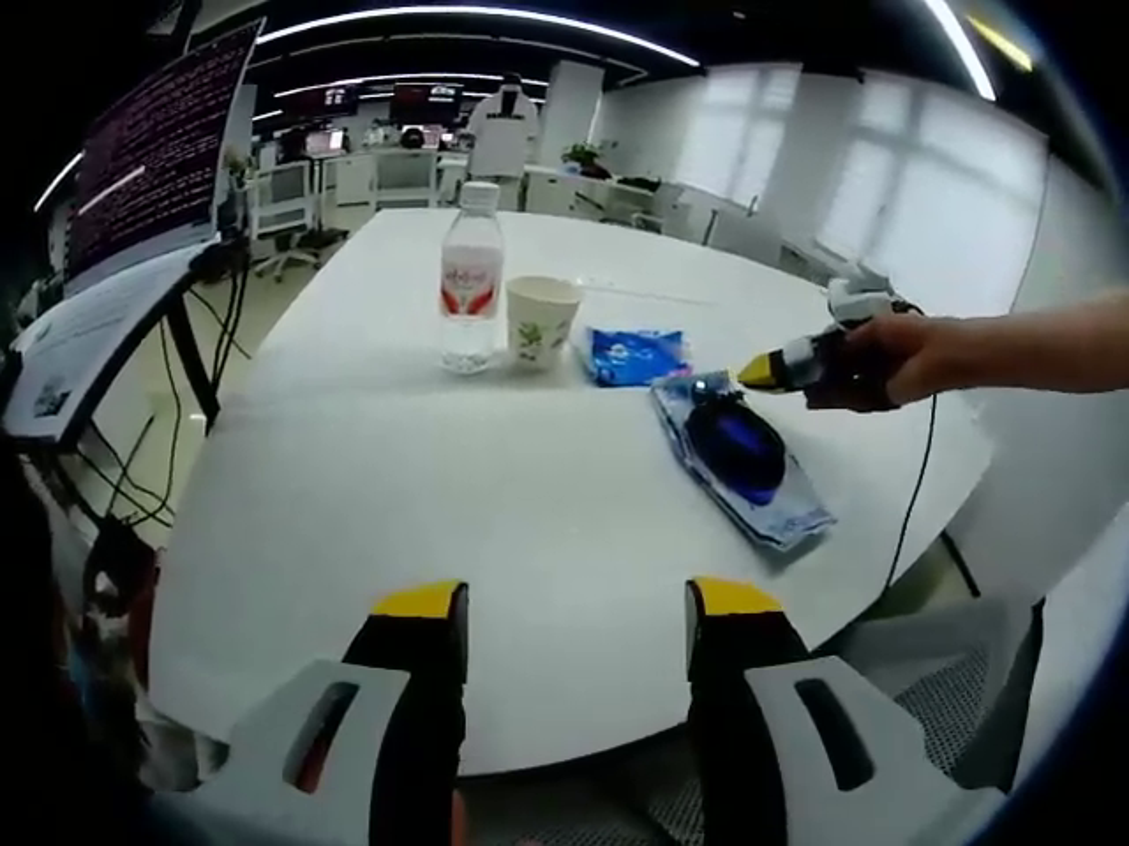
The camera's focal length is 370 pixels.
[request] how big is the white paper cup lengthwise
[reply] 9.3 centimeters.
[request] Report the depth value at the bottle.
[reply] 27.1 centimeters.
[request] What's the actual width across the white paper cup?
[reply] 5.8 centimeters.
